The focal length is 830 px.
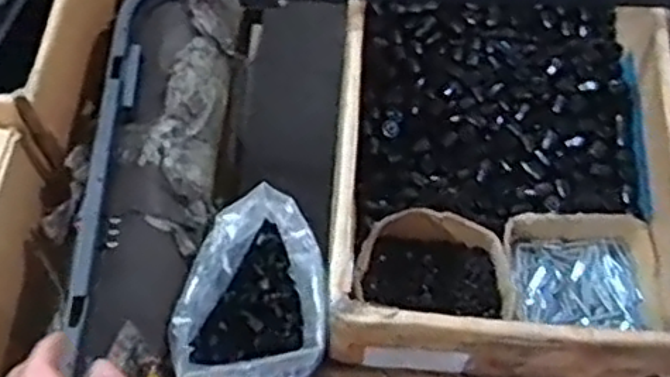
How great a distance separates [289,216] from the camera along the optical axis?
806mm

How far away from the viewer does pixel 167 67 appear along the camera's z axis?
816 millimetres

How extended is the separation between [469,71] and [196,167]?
396mm

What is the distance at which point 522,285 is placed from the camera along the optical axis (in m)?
0.910

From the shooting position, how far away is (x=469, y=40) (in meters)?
1.042

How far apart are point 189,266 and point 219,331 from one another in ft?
0.279

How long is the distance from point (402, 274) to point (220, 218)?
8.68 inches

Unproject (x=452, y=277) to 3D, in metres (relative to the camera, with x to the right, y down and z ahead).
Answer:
(0.127, 0.095, 0.902)

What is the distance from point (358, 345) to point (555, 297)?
0.241 m

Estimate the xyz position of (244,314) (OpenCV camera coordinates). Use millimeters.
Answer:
(-88, 122, 830)

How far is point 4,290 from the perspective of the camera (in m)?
0.768

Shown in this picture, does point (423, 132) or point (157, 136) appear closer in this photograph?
point (157, 136)

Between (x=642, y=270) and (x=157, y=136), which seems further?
(x=642, y=270)

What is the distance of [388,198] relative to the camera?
0.951 metres

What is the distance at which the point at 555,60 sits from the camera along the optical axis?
100.5 centimetres

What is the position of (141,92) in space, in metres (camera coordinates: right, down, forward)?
(-0.186, -0.093, 0.802)

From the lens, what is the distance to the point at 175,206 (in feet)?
2.577

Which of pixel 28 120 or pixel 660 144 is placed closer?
pixel 28 120

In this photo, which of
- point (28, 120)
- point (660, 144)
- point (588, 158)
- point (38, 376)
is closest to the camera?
point (38, 376)

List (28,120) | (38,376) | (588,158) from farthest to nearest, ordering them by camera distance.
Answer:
(588,158)
(28,120)
(38,376)

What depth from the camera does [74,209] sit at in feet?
2.504

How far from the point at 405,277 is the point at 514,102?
0.265 metres

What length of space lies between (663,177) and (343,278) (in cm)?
35.8
